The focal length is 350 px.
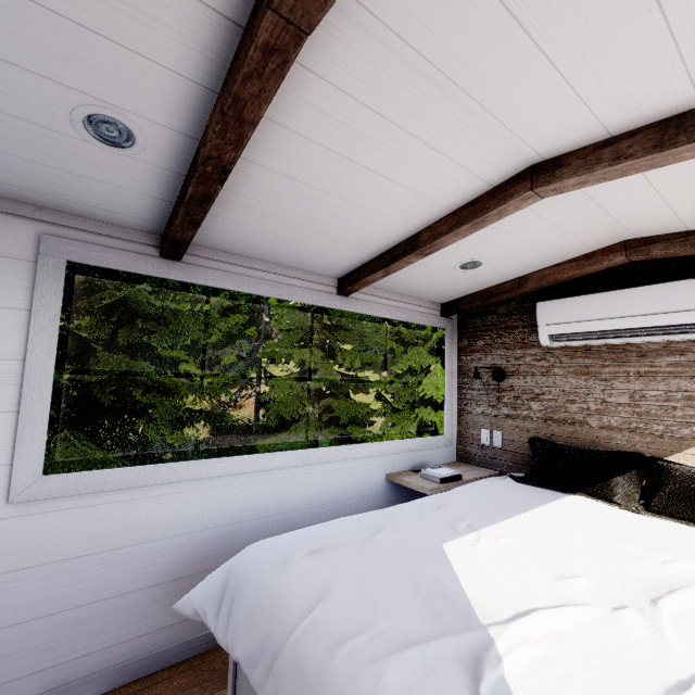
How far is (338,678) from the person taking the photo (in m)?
0.82

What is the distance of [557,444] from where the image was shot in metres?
2.49

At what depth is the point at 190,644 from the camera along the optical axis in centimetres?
182

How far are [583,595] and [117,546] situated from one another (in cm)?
195

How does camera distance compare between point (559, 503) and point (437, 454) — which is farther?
point (437, 454)

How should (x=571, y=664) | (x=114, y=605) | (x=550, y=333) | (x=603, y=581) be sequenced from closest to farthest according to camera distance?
(x=571, y=664), (x=603, y=581), (x=114, y=605), (x=550, y=333)

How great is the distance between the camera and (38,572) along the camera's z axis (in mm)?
1504

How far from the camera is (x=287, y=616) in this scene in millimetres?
1032

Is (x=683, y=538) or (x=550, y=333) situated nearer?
(x=683, y=538)

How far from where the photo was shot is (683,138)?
1.05m

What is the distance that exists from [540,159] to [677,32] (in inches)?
22.2

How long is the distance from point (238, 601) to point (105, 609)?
3.06 feet

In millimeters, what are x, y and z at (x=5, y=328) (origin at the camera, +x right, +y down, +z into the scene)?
(-1460, -81, 1485)

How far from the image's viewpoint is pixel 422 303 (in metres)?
3.04

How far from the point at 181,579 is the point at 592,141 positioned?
269 cm

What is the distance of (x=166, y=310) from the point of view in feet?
24.2

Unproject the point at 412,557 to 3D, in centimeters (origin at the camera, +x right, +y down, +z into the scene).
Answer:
(24, 79, 131)

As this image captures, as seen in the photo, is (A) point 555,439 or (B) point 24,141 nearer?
(B) point 24,141

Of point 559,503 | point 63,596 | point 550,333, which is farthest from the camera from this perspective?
point 550,333

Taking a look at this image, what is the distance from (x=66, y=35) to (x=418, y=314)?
2545 millimetres

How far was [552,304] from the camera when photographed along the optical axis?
2.47 metres

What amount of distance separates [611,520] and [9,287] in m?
3.04

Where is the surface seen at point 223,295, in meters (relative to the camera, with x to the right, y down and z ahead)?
(-12.37, -5.13, 34.56)
